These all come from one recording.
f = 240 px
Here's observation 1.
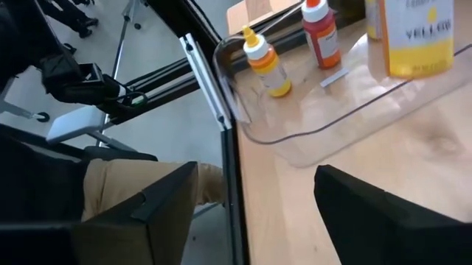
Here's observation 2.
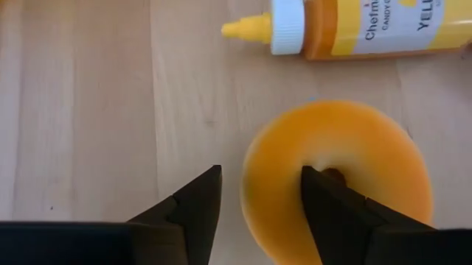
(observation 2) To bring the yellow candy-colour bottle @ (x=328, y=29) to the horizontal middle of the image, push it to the left.
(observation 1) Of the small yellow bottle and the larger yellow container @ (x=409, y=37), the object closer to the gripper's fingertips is the larger yellow container.
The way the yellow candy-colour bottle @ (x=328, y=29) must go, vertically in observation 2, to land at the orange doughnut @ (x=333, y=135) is down.
